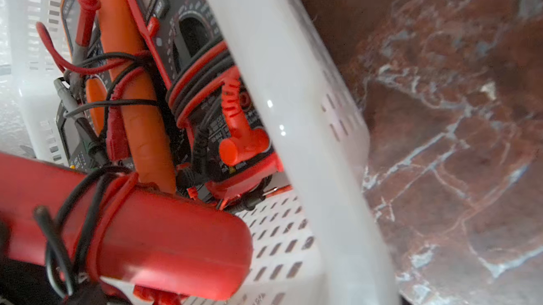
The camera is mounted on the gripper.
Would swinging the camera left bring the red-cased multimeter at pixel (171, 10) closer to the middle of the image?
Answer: yes
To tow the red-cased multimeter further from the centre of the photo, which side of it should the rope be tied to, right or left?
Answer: left
